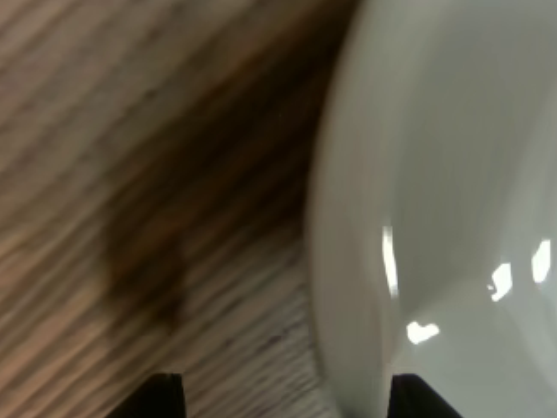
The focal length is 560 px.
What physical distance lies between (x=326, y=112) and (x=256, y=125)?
1.2cm

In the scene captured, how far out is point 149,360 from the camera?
0.110m

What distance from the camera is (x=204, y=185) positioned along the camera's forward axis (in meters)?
0.097

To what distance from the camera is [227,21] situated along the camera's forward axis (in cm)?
8.8

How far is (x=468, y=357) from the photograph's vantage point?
0.348 feet

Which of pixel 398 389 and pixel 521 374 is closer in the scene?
pixel 398 389

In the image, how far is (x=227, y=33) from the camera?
3.48 inches

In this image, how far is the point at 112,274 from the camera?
0.104 metres

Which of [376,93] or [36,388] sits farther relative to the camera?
[36,388]

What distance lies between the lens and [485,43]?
0.290 feet

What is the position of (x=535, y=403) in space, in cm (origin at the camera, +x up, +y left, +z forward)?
(-3.8, -5.1, 11.0)

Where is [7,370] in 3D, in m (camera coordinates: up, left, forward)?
(-0.033, 0.054, 0.111)

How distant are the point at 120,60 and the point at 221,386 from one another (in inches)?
2.57

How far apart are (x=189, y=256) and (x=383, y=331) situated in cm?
3.9

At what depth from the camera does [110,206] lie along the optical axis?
99 millimetres

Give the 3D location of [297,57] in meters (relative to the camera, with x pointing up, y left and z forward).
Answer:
(0.025, -0.003, 0.090)

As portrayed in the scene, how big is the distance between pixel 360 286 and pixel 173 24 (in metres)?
0.056

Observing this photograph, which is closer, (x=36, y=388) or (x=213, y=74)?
(x=213, y=74)

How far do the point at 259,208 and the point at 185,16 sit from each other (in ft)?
0.112

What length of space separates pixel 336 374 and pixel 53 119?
71 mm

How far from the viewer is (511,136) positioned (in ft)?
0.306
